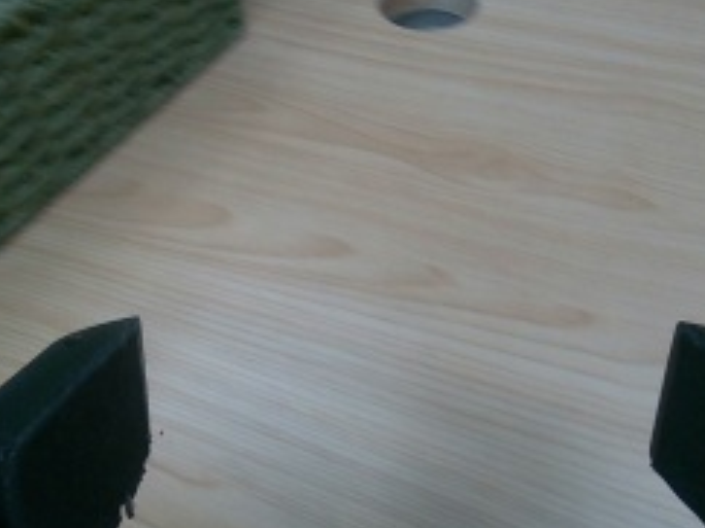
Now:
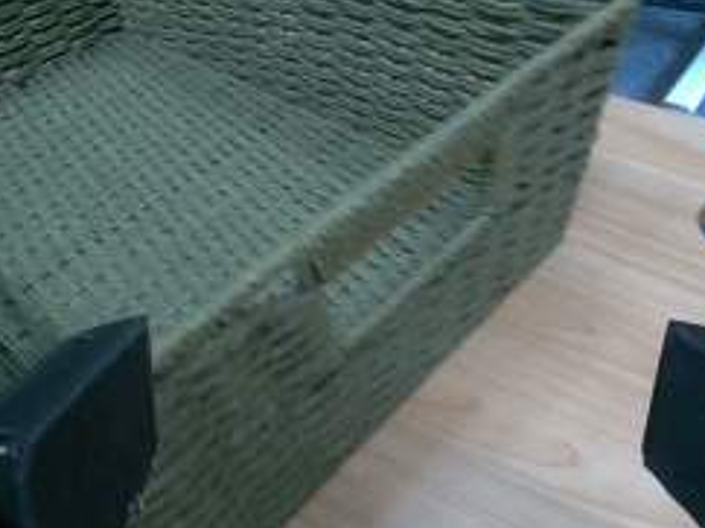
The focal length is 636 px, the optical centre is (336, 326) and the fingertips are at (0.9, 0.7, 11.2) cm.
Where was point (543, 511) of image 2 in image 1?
[181, 264]
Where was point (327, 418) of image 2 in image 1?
out of view
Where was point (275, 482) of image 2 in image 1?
out of view
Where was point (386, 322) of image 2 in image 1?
out of view
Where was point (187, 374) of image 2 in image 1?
out of view
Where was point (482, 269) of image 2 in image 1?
[104, 40]
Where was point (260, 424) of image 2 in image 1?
out of view
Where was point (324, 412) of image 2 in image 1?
out of view
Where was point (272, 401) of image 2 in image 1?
out of view
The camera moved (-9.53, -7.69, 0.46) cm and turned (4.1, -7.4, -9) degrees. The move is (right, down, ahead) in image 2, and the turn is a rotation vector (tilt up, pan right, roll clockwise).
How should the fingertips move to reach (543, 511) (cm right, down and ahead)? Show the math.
Match in image 1: (181, 264)
Lens distortion: small
Without the rotation = (181, 264) rotated by (-4.1, 7.4, 9) degrees = (274, 294)
Disparity in x = 274 - 543 = -269 px
Pixels from centre = 274 - 336 = -62 px
Depth = (focal length * move right - pixels from centre * move ahead) / disparity = (636 * (-9.53) - (-62) * 0.46) / (-269) = (-6061.08 - (-28.52)) / (-269) = -6032.56 / (-269) = 22.4 cm
Right of the camera = (x - centre x) * depth / focal length = (543 - 336) * 22.4 / 636 = 7.3 cm
Down from the camera = (y - centre y) * depth / focal length = (511 - 326) * 22.4 / 636 = 6.5 cm
From the fingertips = (right, down, depth) - fingertips = (7.3, 6.5, 22.4) - (0.9, 0.7, 11.2) = (6.4, 5.8, 11.2) cm
Would closing now pinch that exact spot? no
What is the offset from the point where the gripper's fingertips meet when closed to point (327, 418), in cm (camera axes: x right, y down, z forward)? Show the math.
Match in image 1: out of view, so can't triangulate
Depth ~ 20.9 cm
Right of the camera = (x - centre x) * depth / focal length = (327 - 336) * 20.9 / 636 = -0.3 cm
Down from the camera = (y - centre y) * depth / focal length = (418 - 326) * 20.9 / 636 = 3.0 cm
From the fingertips = (right, down, depth) - fingertips = (-0.3, 3.0, 20.9) - (0.9, 0.7, 11.2) = (-1.2, 2.3, 9.7) cm
Would closing now pinch that exact spot? no
